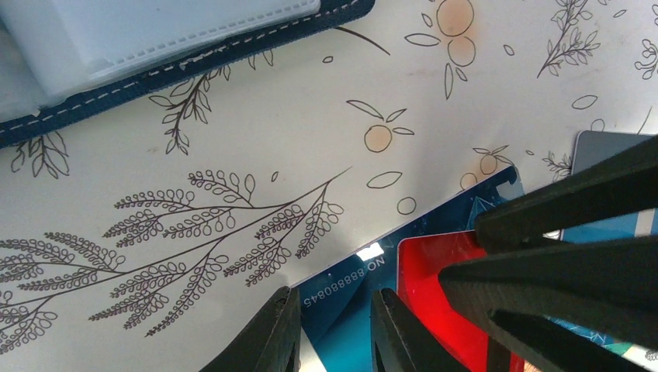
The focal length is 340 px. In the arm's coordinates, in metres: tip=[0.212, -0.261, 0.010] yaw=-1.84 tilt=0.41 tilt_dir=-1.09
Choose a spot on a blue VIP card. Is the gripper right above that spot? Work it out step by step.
Blue VIP card: at (337, 292)
Spot straight below the gripper: (331, 297)
Error right in the picture: about 0.002 m
Error up in the picture: about 0.001 m
Picture right, in the arm's axes = (cos(yaw), sin(yaw)) = (cos(-1.84), sin(-1.84)) = (-0.266, -0.964)
Picture up, in the arm's axes = (-sin(yaw), cos(yaw)) = (0.964, -0.266)
Move = error right * picture right + error up * picture up = 0.002 * (-0.266, -0.964) + 0.001 * (0.964, -0.266) = (0.000, -0.002) m
Goal = tip + move = (0.212, -0.261) + (0.000, -0.002) = (0.212, -0.263) m
Distance to move = sqrt(0.000^2 + (-0.002)^2) = 0.002 m
Lined up (within 0.02 m)? 0.002 < 0.02, so yes
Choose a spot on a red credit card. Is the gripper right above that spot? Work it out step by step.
Red credit card: at (426, 252)
Spot straight below the gripper: (331, 297)
Error right in the picture: about 0.032 m
Error up in the picture: about 0.010 m
Picture right, in the arm's axes = (cos(yaw), sin(yaw)) = (cos(-1.84), sin(-1.84)) = (-0.266, -0.964)
Picture up, in the arm's axes = (-sin(yaw), cos(yaw)) = (0.964, -0.266)
Move = error right * picture right + error up * picture up = 0.032 * (-0.266, -0.964) + 0.010 * (0.964, -0.266) = (0.001, -0.034) m
Goal = tip + move = (0.212, -0.261) + (0.001, -0.034) = (0.213, -0.295) m
Distance to move = sqrt(0.001^2 + (-0.034)^2) = 0.034 m
Lined up (within 0.02 m)? 0.034 >= 0.02, so no
